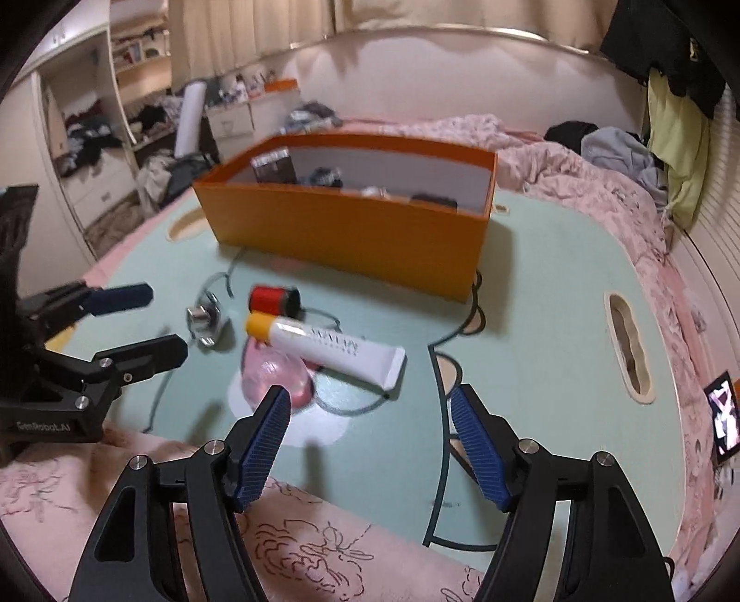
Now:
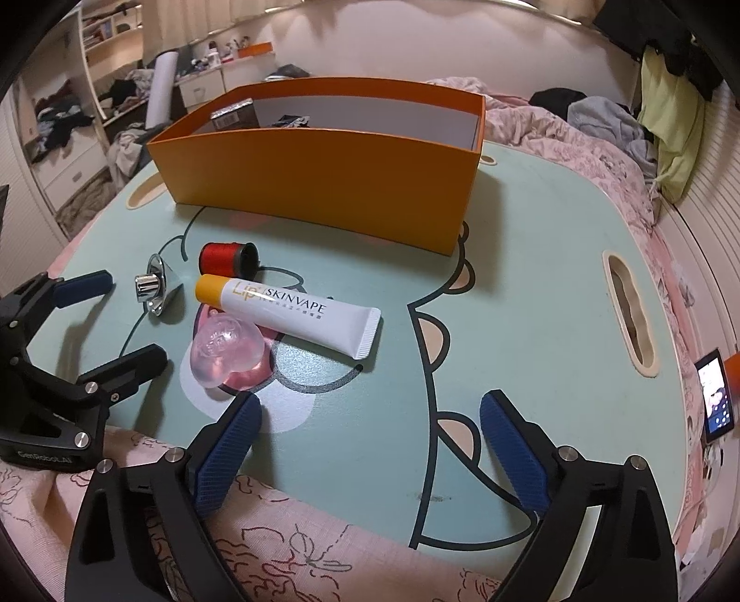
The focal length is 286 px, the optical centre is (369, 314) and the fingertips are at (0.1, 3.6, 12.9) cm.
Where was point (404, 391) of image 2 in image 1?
[423, 417]
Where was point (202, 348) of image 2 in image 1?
[253, 375]
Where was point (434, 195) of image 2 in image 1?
[451, 254]
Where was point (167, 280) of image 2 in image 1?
[220, 317]
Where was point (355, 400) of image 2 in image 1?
[382, 423]
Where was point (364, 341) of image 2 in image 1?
[391, 374]
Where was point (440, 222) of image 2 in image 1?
[456, 275]
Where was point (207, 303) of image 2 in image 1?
[255, 337]
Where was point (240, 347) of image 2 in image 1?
[286, 375]
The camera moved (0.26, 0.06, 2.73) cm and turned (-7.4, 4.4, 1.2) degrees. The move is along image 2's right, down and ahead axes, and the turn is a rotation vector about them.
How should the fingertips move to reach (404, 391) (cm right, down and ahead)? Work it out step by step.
Match in image 1: (423, 417)
Lens distortion: too large to triangulate
Depth ~ 11.7 cm
Right of the camera ~ 1.5 cm
Down from the camera ~ 3.3 cm
Offset = (right, down, depth) - fingertips = (1.5, 3.3, 11.7) - (0.1, 3.6, 12.9) = (1.4, -0.3, -1.2) cm
Between the fingers? yes
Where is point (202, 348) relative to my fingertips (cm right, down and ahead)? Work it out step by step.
Match in image 1: (253, 375)
Lens distortion: too large to triangulate
Depth ~ 11.2 cm
Right of the camera ~ -7.5 cm
Down from the camera ~ 1.5 cm
Offset = (right, down, depth) - fingertips = (-7.5, 1.5, 11.2) - (0.1, 3.6, 12.9) = (-7.6, -2.1, -1.7) cm
Between the fingers? no
